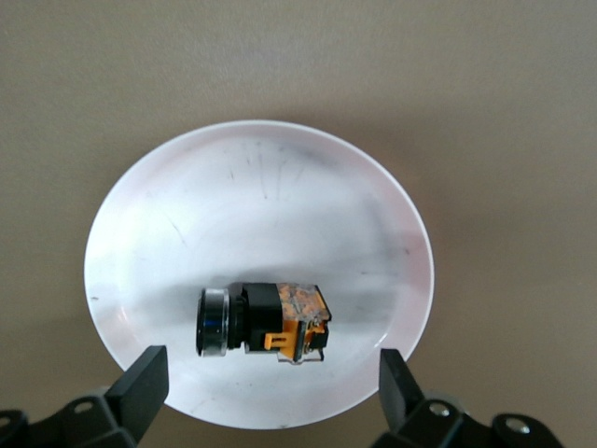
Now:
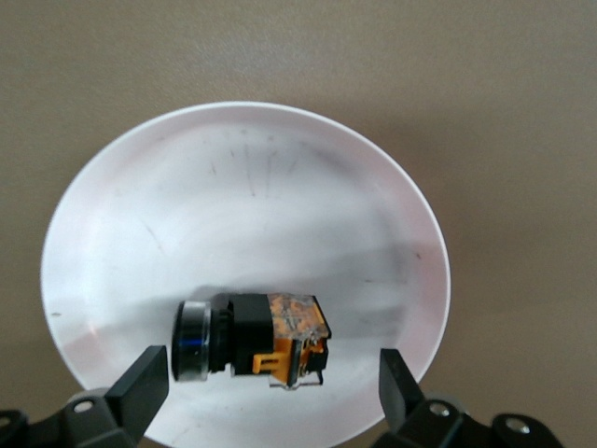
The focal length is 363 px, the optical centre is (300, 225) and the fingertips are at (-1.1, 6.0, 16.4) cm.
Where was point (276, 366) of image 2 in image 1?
[284, 343]
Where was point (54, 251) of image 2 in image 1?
[94, 245]
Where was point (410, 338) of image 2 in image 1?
[400, 322]
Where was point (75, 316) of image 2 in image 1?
[109, 301]
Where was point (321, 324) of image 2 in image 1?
[322, 309]
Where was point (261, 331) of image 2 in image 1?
[272, 314]
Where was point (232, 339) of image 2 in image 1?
[247, 320]
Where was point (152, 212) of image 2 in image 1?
[178, 211]
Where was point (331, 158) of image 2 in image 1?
[333, 166]
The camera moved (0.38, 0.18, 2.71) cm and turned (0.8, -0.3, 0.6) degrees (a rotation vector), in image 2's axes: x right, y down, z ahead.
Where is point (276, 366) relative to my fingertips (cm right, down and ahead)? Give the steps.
Same point in image 1: (284, 343)
Lens distortion: small
Without the rotation = (284, 343) rotated by (-0.8, 0.3, -0.6) degrees = (287, 349)
Parallax in y = 349 - 366 = -17 px
Pixels from centre = 349 - 225 = 124 px
Depth = (focal length * move down - pixels from centre * move ahead) / parallax = (363 * 0.18 - 124 * 2.71) / (-17) = (65.34 - 336.04) / (-17) = -270.7 / (-17) = 15.9 cm
Right of the camera = (x - centre x) * depth / focal length = (276 - 300) * 15.9 / 363 = -1.1 cm
Down from the camera = (y - centre y) * depth / focal length = (366 - 225) * 15.9 / 363 = 6.2 cm
Offset = (right, down, depth) - fingertips = (-1.1, 6.2, 15.9) - (-1.1, 6.0, 16.4) = (0.0, 0.2, -0.5) cm
Would closing now pinch that exact spot? yes
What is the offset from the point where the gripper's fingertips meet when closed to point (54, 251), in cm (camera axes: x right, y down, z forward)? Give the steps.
Same point in image 1: (94, 245)
Lens distortion: small
Without the rotation = (94, 245) rotated by (-0.8, 0.3, -0.6) degrees = (97, 252)
Parallax in x = 97 - 54 = 43 px
Pixels from centre = 97 - 300 = -203 px
Depth = (focal length * move right - pixels from centre * move ahead) / parallax = (363 * 0.38 - (-203) * 2.71) / 43 = (137.94 - (-550.13)) / 43 = 688.07 / 43 = 16.0 cm
Right of the camera ≈ -11.0 cm
Down from the camera ≈ 1.1 cm
Offset = (right, down, depth) - fingertips = (-11.0, 1.1, 16.0) - (-1.1, 6.0, 16.4) = (-9.9, -4.9, -0.4) cm
Would closing now pinch that exact spot? no
